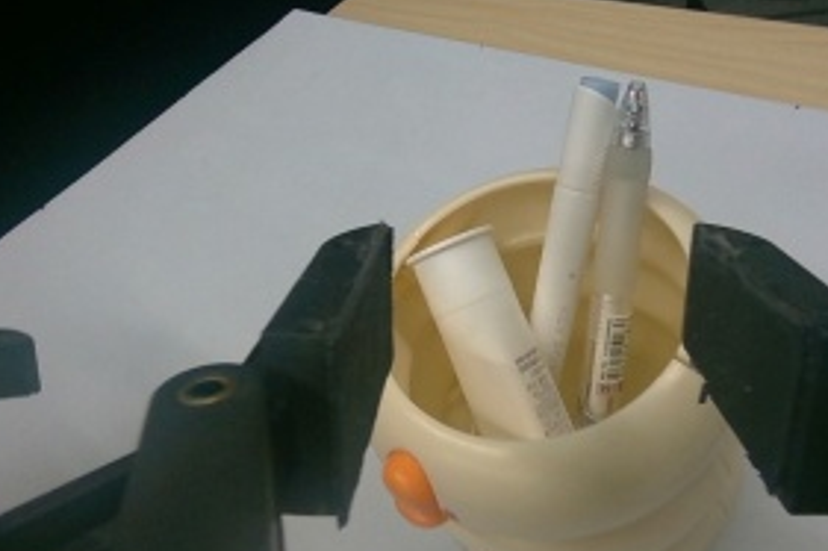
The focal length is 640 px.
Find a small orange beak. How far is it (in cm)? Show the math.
Pixel: (405, 487)
Opposite edges: (389, 452), (431, 527)
Size in pixels = √((431 − 389)² + (527 − 452)²) = 86 px
Physical size ≈ 1.8 cm
Distance = focal length × physical size / size in pixels = 640 × 1.8 / 86 = 13.4 cm
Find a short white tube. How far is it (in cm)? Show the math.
Pixel: (493, 331)
Opposite edges: (452, 358), (528, 327)
Size in pixels = √((528 − 452)² + (358 − 327)²) = 82 px
Physical size ≈ 2.2 cm
Distance = focal length × physical size / size in pixels = 640 × 2.2 / 82 = 17.2 cm
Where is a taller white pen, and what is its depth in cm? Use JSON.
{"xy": [576, 228], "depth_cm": 16.5}
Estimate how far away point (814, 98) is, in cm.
33.4
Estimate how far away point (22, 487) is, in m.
0.276
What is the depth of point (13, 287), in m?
0.374
